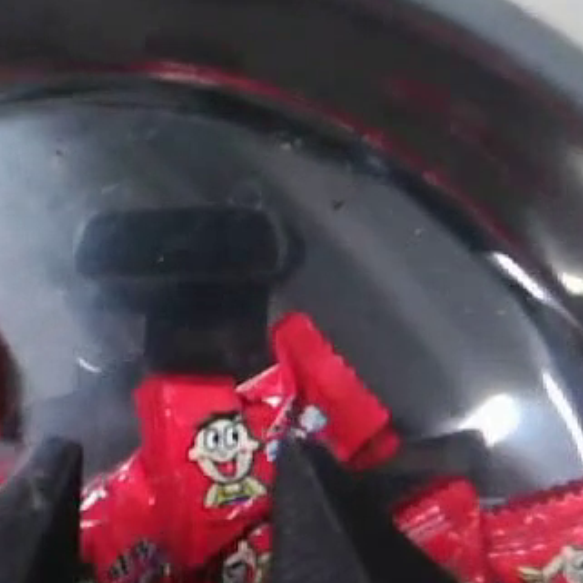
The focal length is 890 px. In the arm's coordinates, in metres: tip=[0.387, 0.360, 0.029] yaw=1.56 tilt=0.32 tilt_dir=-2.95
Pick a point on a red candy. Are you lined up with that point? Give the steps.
Red candy: pixel (218, 447)
Where the gripper would land: (190, 450)
Gap right in the picture: about 0.005 m
Gap up in the picture: about 0.000 m
Picture right, in the arm's axes = (cos(yaw), sin(yaw)) = (cos(1.56), sin(1.56)) = (0.011, 1.000)
Picture up, in the arm's axes = (-sin(yaw), cos(yaw)) = (-1.000, 0.011)
Move = gap right * picture right + gap up * picture up = 0.005 * (0.011, 1.000) + 0.000 * (-1.000, 0.011) = (0.000, 0.005) m
Target = tip + move = (0.387, 0.360) + (0.000, 0.005) = (0.387, 0.365) m
Length of the move = sqrt(0.000^2 + 0.005^2) = 0.005 m
Lined up (within 0.02 m)? 0.005 < 0.02, so yes
